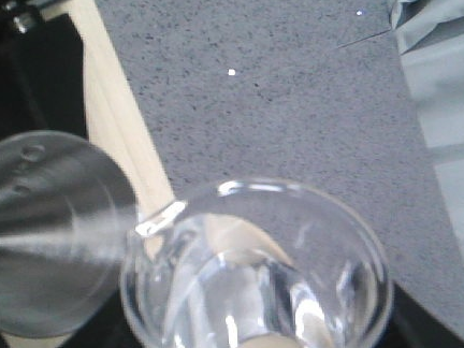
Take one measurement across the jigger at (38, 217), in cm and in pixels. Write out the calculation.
True size ~ 4.6 cm
Edge pixels: (5, 332), (64, 132)
Size in the image = sqrt((64 - 5)**2 + (332 - 132)**2) = 209 px
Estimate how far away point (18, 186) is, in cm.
12.7
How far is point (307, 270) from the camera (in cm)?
11.4
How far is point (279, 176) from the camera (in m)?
0.40
